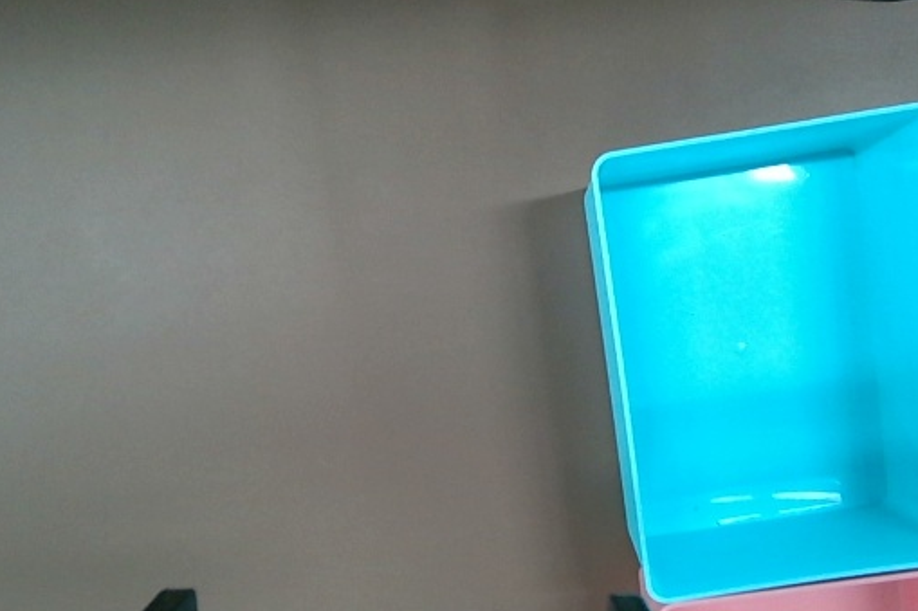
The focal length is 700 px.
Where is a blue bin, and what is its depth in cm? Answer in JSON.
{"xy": [781, 264], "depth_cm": 56.6}
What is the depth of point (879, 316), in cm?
55.8
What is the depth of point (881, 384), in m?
0.568
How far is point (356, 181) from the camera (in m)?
0.571
